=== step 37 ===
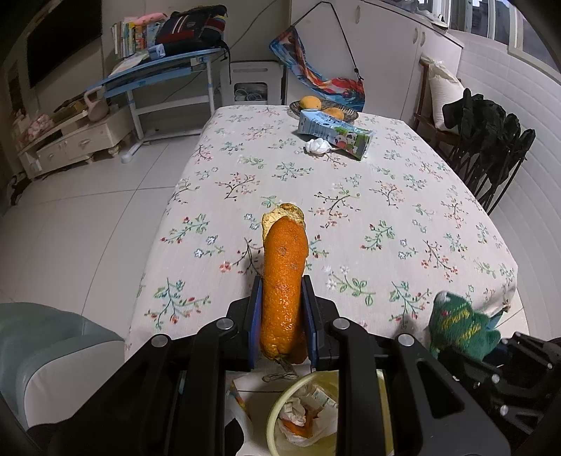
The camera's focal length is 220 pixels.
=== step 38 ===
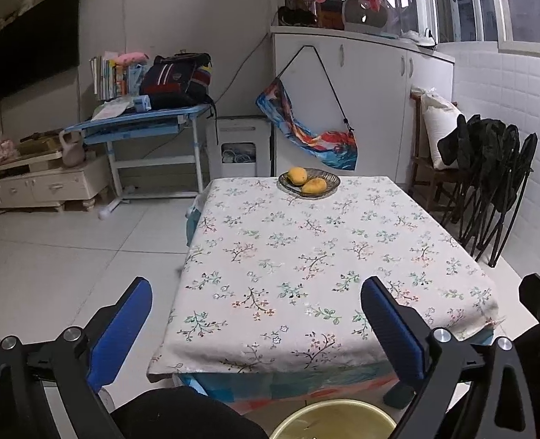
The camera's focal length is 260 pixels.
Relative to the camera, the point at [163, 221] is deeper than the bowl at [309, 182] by 28.6 inches.
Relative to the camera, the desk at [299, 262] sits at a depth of 15.3 inches.
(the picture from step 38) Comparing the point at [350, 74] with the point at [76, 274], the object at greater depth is the point at [350, 74].
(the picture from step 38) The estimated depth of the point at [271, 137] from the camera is 55.5 inches.
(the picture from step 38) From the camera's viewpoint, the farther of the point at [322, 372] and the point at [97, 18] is the point at [97, 18].
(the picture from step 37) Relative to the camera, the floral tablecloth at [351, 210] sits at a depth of 9.2 inches.
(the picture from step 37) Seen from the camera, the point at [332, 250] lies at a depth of 7.7 inches.
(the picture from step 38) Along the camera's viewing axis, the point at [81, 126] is 39.8 inches out.
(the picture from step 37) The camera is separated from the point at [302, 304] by 3.9 inches.
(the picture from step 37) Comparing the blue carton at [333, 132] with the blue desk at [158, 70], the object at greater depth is the blue desk.
